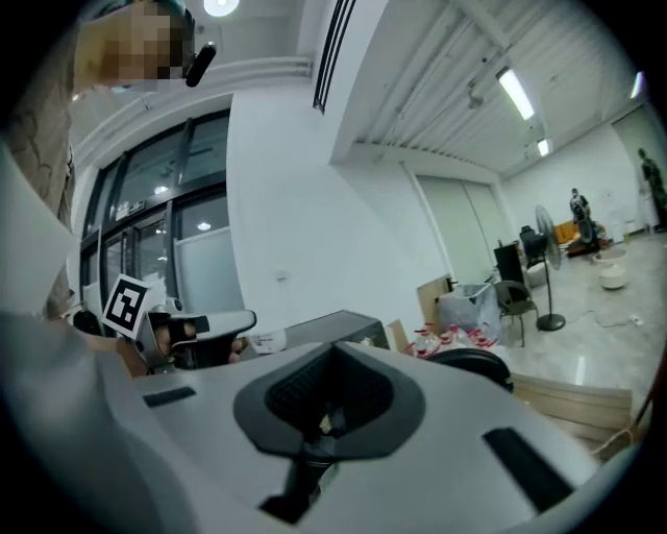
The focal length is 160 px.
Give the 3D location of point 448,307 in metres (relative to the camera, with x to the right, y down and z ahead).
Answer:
(1.243, 0.444, 1.445)

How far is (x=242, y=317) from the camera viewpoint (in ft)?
0.568

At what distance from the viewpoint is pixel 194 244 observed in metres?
1.507

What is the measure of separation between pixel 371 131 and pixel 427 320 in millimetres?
2310

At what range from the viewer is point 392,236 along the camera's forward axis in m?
1.660

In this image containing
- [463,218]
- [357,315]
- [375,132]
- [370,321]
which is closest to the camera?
[370,321]

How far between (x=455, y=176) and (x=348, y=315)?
353.2 centimetres

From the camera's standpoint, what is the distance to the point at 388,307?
4.969 feet

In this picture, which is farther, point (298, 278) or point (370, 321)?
point (298, 278)

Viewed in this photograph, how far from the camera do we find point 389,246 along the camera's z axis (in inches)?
64.00

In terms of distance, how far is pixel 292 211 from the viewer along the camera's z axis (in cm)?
146.1

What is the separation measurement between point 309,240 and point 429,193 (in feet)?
7.074

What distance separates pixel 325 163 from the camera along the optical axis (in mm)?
1635

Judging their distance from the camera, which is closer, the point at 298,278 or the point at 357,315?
the point at 357,315

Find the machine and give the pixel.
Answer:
[324, 329]

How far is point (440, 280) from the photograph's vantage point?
1.675m

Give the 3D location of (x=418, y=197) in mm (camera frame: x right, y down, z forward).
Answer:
(1161, -929, 1894)

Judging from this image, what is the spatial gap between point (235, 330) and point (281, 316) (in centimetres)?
123.3
